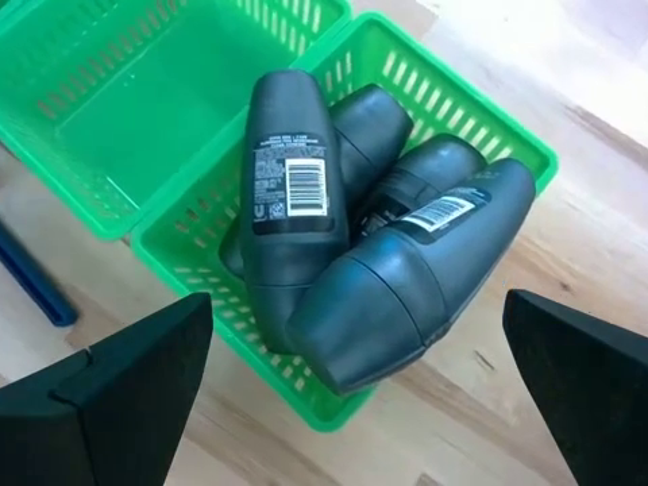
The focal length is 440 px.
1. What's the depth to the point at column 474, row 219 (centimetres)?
Its depth is about 15.2 centimetres.
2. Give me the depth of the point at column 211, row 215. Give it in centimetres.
20.5 centimetres from the camera.
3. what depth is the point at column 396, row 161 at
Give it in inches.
Looks like 8.3 inches.
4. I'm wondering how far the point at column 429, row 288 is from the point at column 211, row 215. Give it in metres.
My estimate is 0.112 metres.
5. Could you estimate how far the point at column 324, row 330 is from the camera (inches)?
The point at column 324, row 330 sits about 5.4 inches away.
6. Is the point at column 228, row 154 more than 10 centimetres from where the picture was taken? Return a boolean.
True
